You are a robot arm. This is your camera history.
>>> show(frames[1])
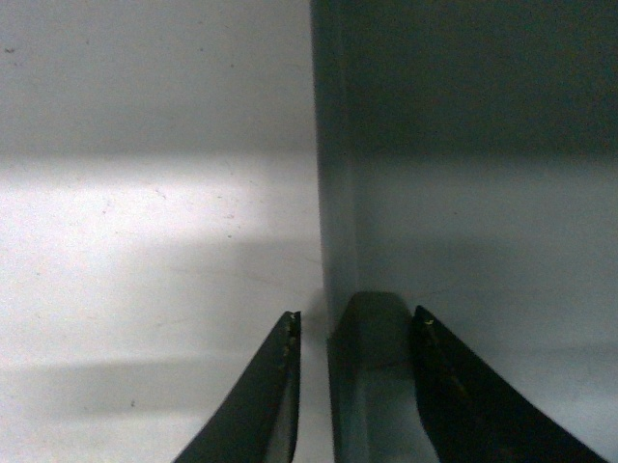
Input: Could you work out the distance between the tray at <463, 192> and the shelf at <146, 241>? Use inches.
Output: 3.4 inches or so.
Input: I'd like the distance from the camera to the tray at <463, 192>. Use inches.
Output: Approximately 4.2 inches.
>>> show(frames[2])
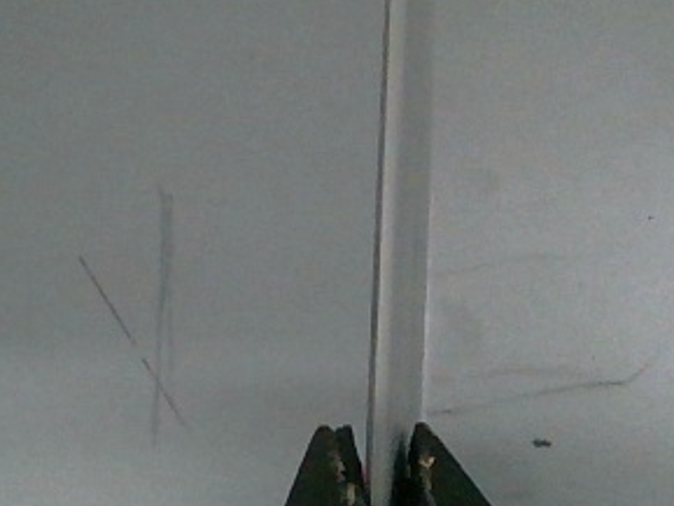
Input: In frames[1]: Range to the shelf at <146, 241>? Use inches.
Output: It's about 4.1 inches away.
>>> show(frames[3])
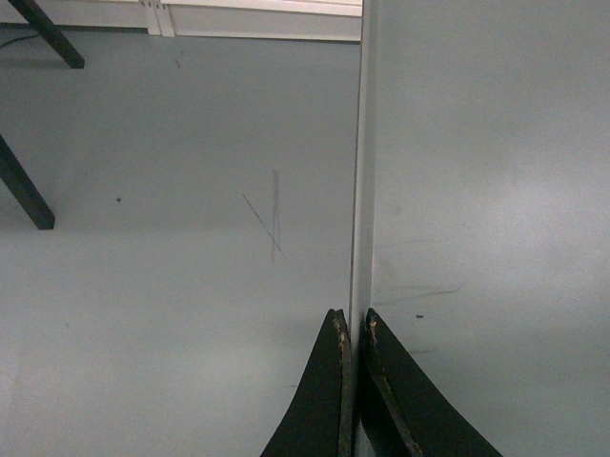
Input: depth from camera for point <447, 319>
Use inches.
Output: Depth: 4.2 inches.
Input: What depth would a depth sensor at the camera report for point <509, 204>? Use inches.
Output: That's 4.8 inches.
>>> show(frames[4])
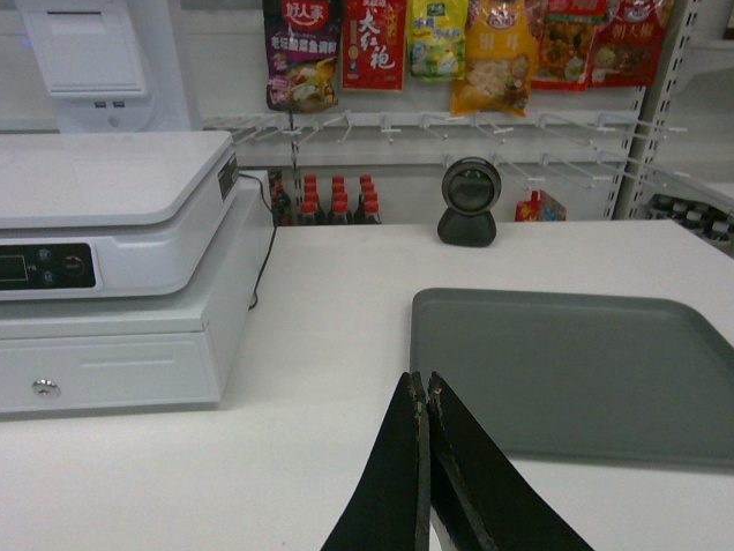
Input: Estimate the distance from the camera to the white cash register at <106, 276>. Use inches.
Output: 14.5 inches.
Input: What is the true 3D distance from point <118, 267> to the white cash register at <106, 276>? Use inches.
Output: 0.5 inches or so.
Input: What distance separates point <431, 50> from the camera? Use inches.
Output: It's about 41.2 inches away.
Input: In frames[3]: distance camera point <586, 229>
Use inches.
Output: The depth is 4.8 inches.
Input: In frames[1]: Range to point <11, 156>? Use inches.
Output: Roughly 4.2 inches from the viewpoint.
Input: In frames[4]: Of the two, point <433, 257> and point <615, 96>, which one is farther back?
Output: Point <615, 96>, by depth.
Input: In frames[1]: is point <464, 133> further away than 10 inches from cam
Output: No
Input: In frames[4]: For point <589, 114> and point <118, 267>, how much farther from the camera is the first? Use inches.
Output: Just about 31.3 inches.
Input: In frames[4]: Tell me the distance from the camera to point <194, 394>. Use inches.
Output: Estimated at 16.3 inches.
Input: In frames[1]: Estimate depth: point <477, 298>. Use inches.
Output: 4.1 inches.
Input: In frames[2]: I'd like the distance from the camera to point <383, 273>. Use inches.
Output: The depth is 4.1 inches.
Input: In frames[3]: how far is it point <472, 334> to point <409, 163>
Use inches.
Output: Around 2.1 inches.
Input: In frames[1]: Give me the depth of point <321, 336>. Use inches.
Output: Its depth is about 3.9 inches.
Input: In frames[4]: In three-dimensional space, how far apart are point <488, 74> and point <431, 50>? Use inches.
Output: I'd say 5.7 inches.
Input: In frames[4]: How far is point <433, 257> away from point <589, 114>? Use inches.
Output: Approximately 29.2 inches.
